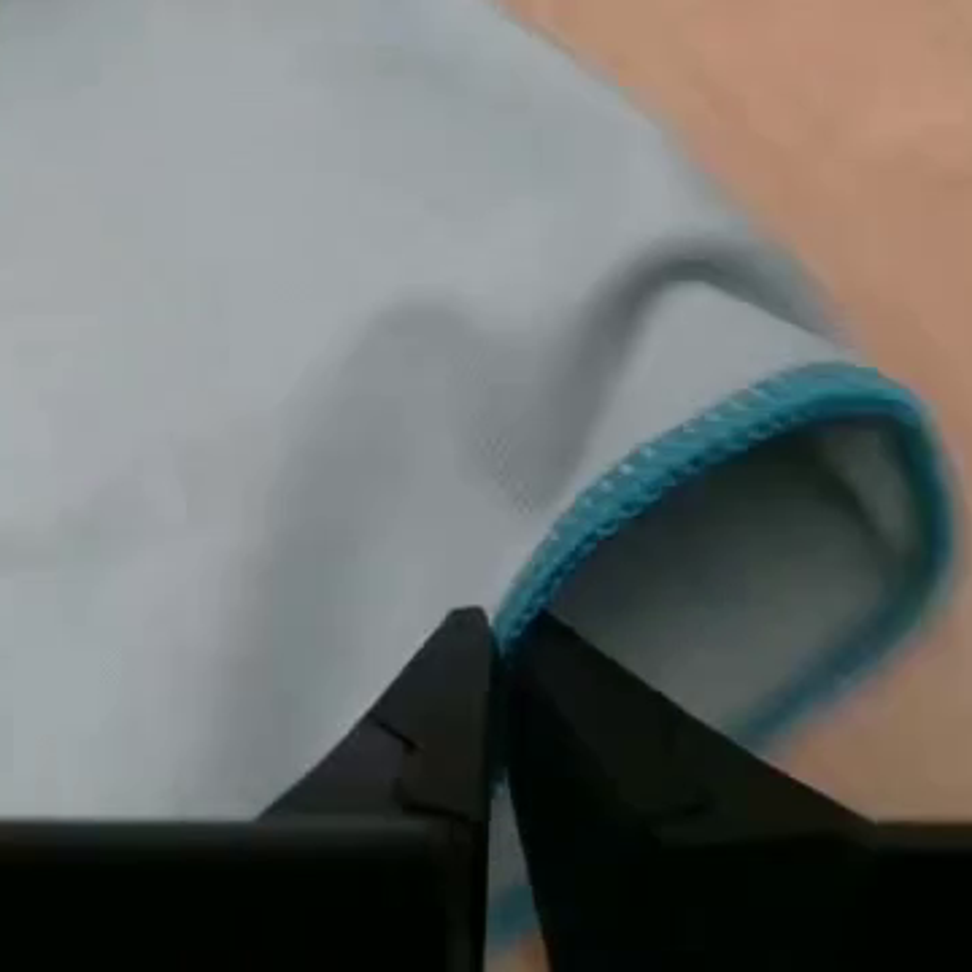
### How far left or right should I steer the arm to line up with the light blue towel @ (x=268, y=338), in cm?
Left: 3.7 cm.

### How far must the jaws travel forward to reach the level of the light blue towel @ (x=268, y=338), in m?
Approx. 0.073 m.

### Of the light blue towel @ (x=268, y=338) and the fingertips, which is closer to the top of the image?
The light blue towel @ (x=268, y=338).

